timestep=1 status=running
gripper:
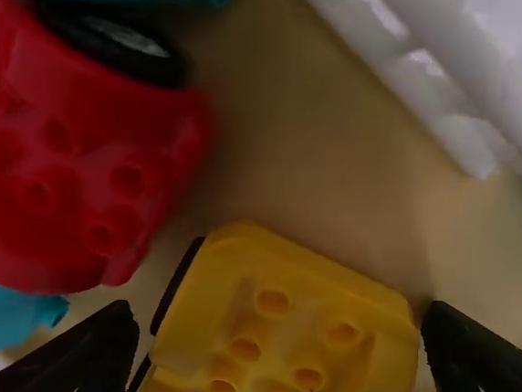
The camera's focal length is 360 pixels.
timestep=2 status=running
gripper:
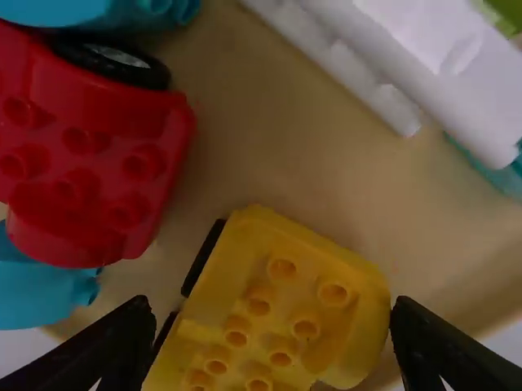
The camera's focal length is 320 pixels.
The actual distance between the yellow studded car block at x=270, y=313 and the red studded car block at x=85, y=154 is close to 6.8 cm.
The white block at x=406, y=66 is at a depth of 5.2 cm.
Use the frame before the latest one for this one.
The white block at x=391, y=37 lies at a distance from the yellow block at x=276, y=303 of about 6.4 cm.
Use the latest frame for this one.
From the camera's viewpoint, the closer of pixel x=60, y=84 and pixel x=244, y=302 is pixel x=60, y=84.
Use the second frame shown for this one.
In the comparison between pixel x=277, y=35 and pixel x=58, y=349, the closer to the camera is pixel x=58, y=349.
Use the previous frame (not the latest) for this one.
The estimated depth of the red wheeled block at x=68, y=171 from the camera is 8.1 cm.
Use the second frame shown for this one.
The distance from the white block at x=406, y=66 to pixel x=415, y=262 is 8.3 cm.
